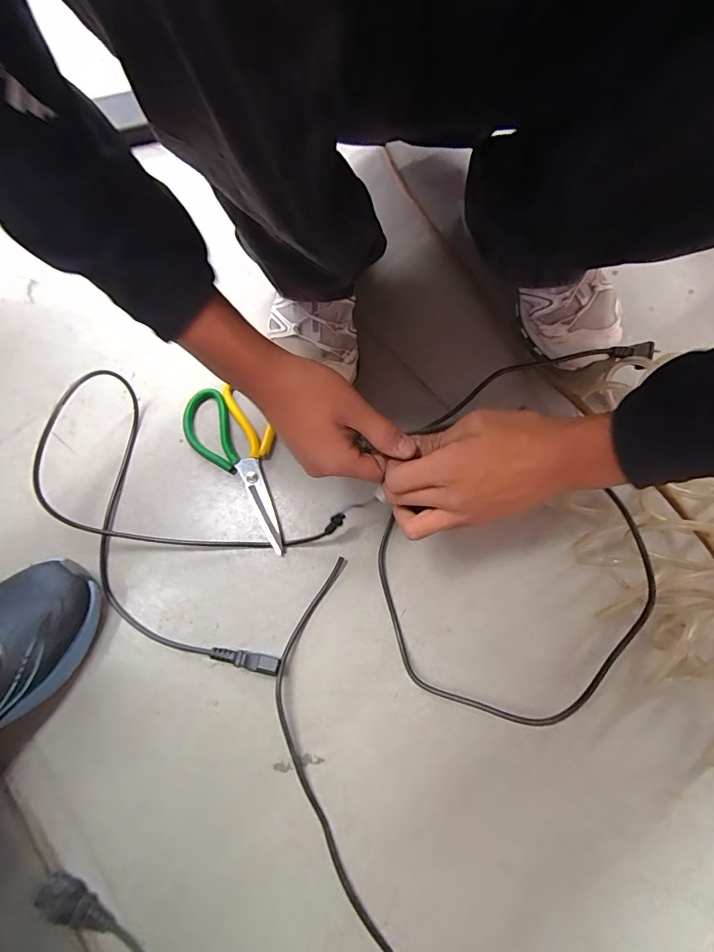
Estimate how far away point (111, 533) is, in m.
0.396
